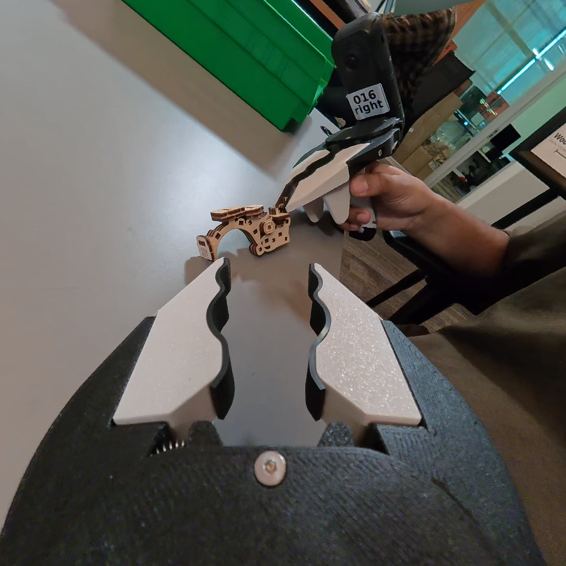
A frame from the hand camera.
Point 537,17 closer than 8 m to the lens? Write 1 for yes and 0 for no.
1
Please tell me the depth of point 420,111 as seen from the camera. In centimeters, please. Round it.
Approx. 194 cm.
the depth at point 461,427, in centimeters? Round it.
Approx. 6 cm.
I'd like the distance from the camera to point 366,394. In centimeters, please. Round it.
Approx. 7 cm.
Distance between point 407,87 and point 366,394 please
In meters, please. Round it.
Approx. 2.16 m.
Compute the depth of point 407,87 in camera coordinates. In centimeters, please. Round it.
Approx. 168 cm.
